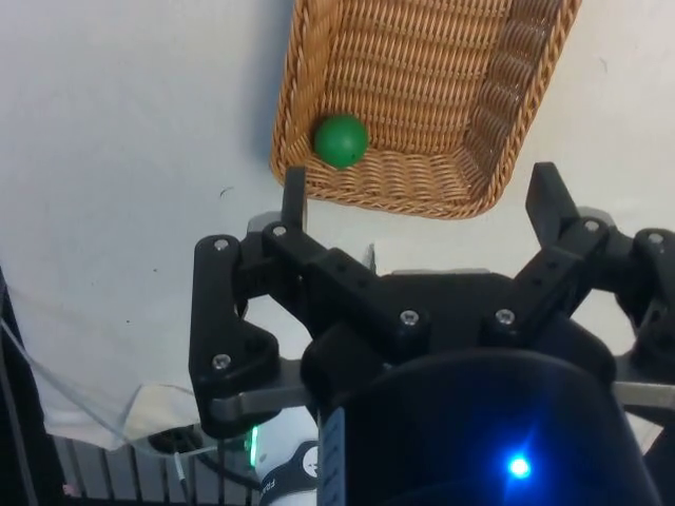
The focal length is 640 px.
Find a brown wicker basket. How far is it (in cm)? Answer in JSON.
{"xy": [444, 78], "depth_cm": 51.9}
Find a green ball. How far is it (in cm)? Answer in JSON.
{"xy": [341, 137], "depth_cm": 51.5}
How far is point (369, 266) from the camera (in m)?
0.66
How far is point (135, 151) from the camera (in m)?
0.58
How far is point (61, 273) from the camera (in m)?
0.67
